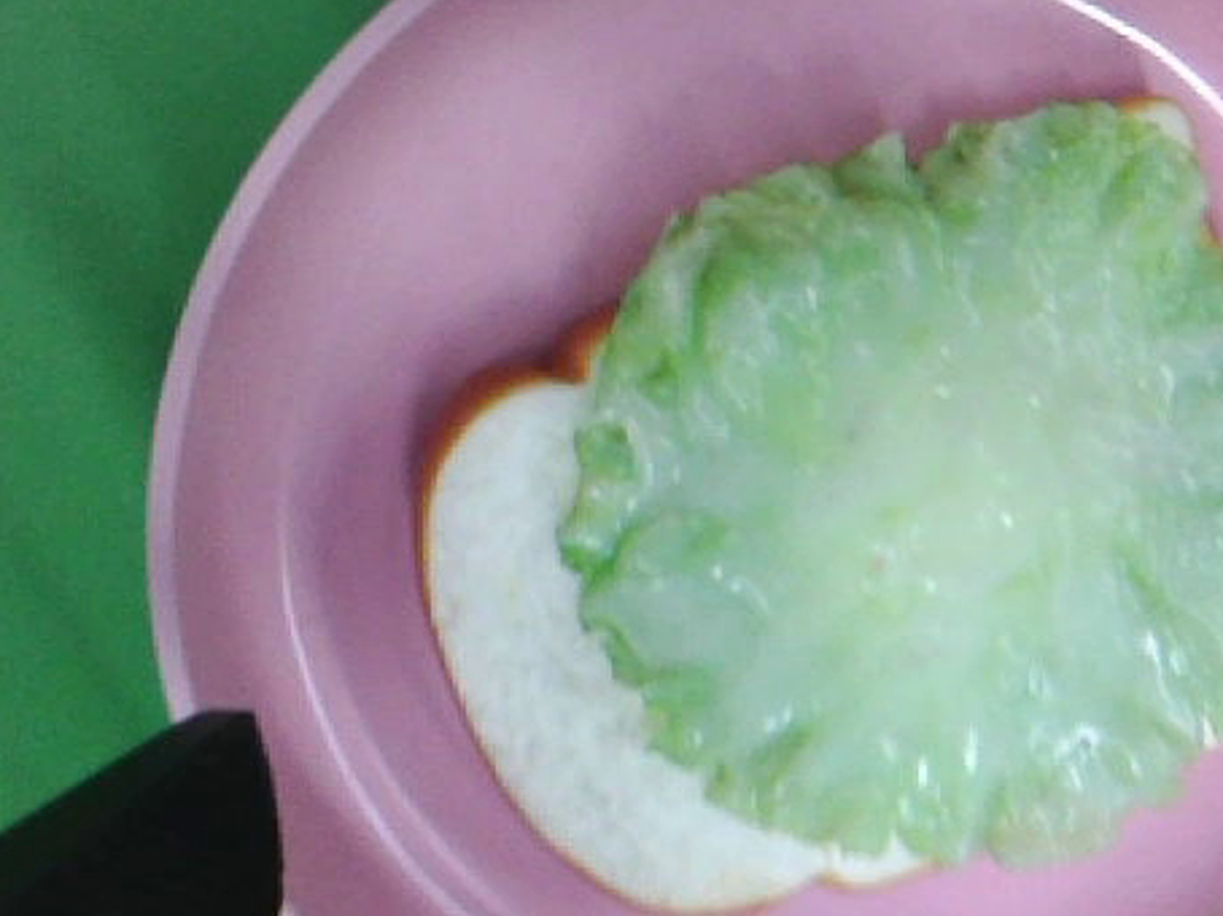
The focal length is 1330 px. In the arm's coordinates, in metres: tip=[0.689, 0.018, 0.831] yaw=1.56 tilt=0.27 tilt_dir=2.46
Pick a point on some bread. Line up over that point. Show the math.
Bread: pixel (542, 680)
Spot straight below the gripper: (708, 589)
Offset right in the picture ≈ -0.024 m
Offset up in the picture ≈ -0.014 m
Picture right, in the arm's axes = (cos(yaw), sin(yaw)) = (cos(1.56), sin(1.56)) = (0.011, 1.000)
Picture up, in the arm's axes = (-sin(yaw), cos(yaw)) = (-1.000, 0.011)
Move = offset right * picture right + offset up * picture up = -0.024 * (0.011, 1.000) + (-0.014) * (-1.000, 0.011) = (0.014, -0.024) m
New position = tip + move = (0.689, 0.018) + (0.014, -0.024) = (0.703, -0.006) m
Distance to move = sqrt(0.014^2 + (-0.024)^2) = 0.028 m
Lined up to begin with (within 0.02 m)? 0.028 >= 0.02, so no
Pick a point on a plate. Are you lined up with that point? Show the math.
Plate: pixel (354, 265)
Spot straight below the gripper: (708, 589)
Offset right in the picture ≈ -0.048 m
Offset up in the picture ≈ 0.045 m
Picture right, in the arm's axes = (cos(yaw), sin(yaw)) = (cos(1.56), sin(1.56)) = (0.011, 1.000)
Picture up, in the arm's axes = (-sin(yaw), cos(yaw)) = (-1.000, 0.011)
Move = offset right * picture right + offset up * picture up = -0.048 * (0.011, 1.000) + 0.045 * (-1.000, 0.011) = (-0.046, -0.048) m
New position = tip + move = (0.689, 0.018) + (-0.046, -0.048) = (0.643, -0.030) m
Distance to move = sqrt((-0.046)^2 + (-0.048)^2) = 0.066 m
Lined up (within 0.02 m)? 0.066 >= 0.02, so no
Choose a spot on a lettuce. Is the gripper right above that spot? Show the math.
Lettuce: pixel (946, 480)
Spot straight below the gripper: (708, 589)
Offset right in the picture ≈ 0.035 m
Offset up in the picture ≈ 0.015 m
Picture right, in the arm's axes = (cos(yaw), sin(yaw)) = (cos(1.56), sin(1.56)) = (0.011, 1.000)
Picture up, in the arm's axes = (-sin(yaw), cos(yaw)) = (-1.000, 0.011)
Move = offset right * picture right + offset up * picture up = 0.035 * (0.011, 1.000) + 0.015 * (-1.000, 0.011) = (-0.015, 0.035) m
New position = tip + move = (0.689, 0.018) + (-0.015, 0.035) = (0.674, 0.053) m
Distance to move = sqrt((-0.015)^2 + 0.035^2) = 0.038 m
Lined up (within 0.02 m)? 0.038 >= 0.02, so no
